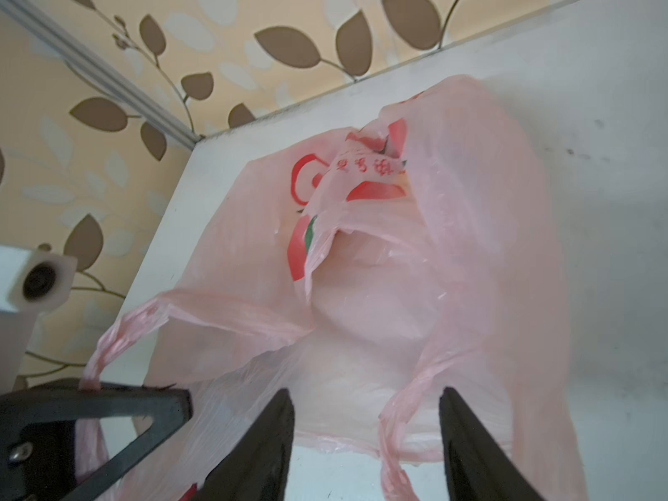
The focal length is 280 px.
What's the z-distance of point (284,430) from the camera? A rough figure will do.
About 9 cm.
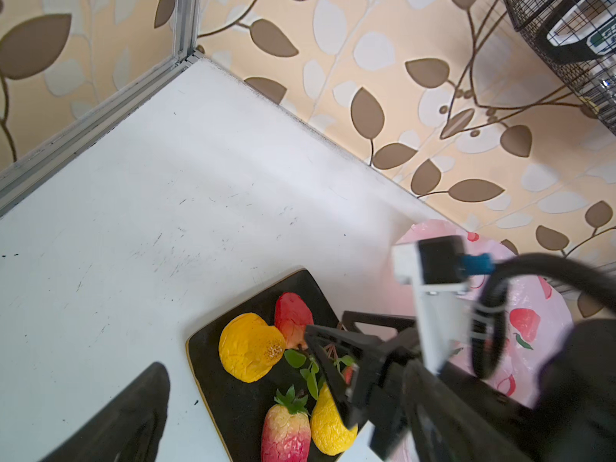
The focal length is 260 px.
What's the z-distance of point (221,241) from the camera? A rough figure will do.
About 38 cm.
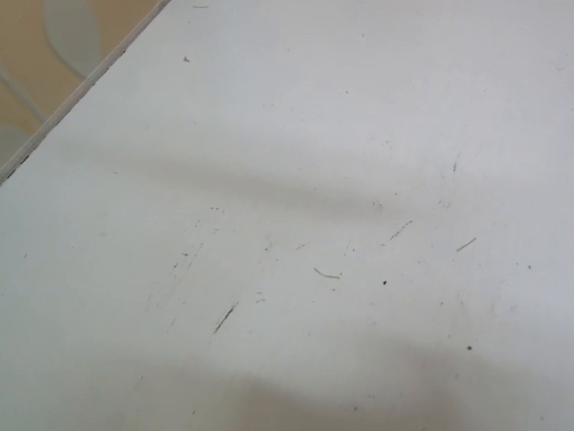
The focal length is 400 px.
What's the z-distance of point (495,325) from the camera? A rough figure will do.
About 14 cm.
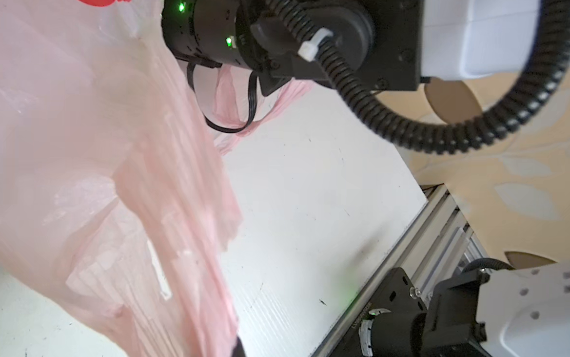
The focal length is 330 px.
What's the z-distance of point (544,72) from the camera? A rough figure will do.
About 11 cm.
